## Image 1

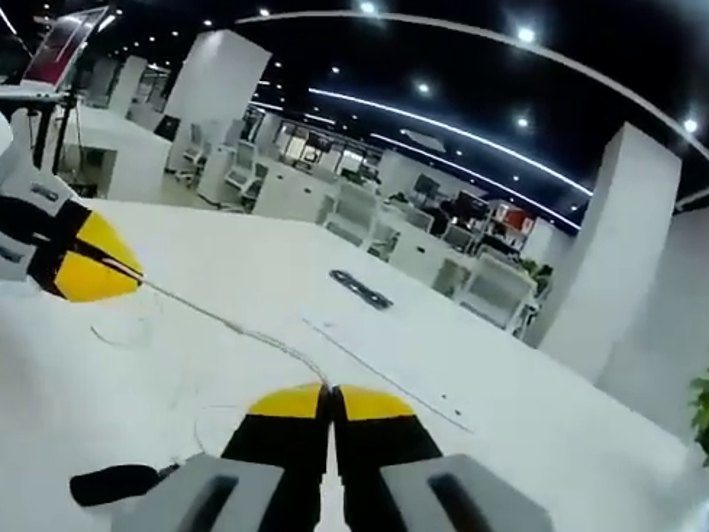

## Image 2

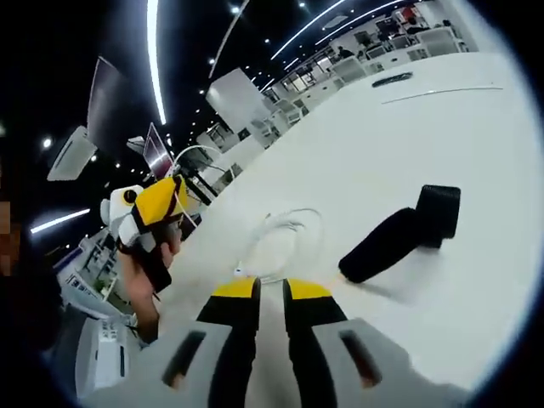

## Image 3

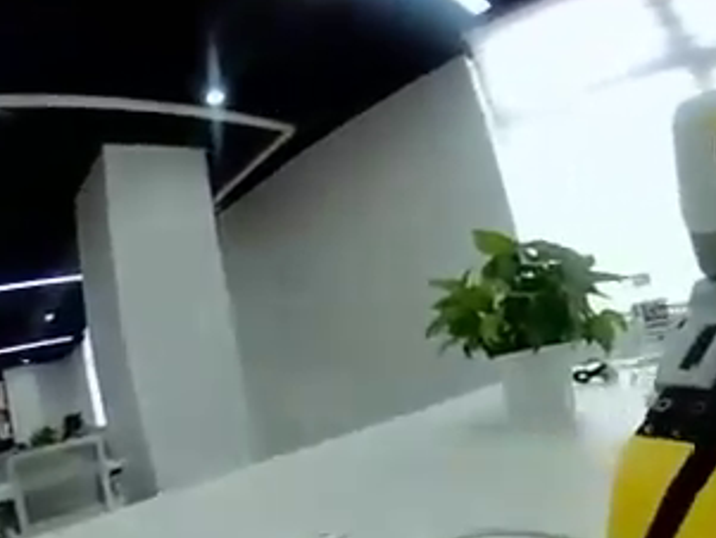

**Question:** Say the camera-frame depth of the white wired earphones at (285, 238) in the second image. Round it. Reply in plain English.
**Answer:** Estimated at 0.2 m.

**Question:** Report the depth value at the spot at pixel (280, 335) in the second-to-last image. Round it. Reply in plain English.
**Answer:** The depth is 0.1 m.

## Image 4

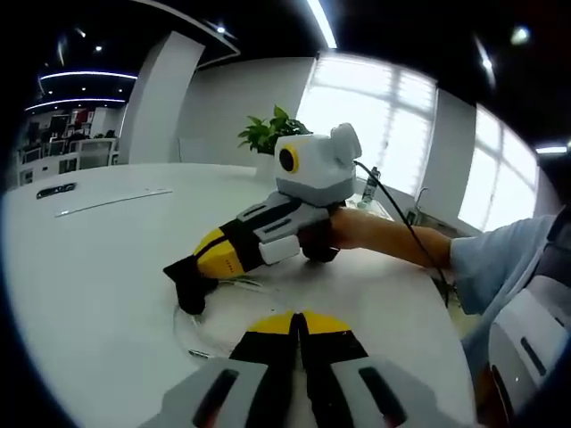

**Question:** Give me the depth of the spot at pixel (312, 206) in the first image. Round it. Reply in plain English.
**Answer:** It's 2.7 m away.

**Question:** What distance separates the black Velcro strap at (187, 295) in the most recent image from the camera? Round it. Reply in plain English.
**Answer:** The camera is 0.1 m from the black Velcro strap at (187, 295) in the most recent image.

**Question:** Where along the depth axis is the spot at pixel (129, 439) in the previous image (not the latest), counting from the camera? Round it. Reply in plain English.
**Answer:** It's roughly 2.4 m from the lens.

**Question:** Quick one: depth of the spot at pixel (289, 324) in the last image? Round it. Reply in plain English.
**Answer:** The depth is 0.1 m.

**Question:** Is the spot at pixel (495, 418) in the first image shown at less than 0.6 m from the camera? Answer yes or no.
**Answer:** Yes

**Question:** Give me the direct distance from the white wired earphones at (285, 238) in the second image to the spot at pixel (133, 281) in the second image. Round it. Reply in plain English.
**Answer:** Just about 0.2 m.

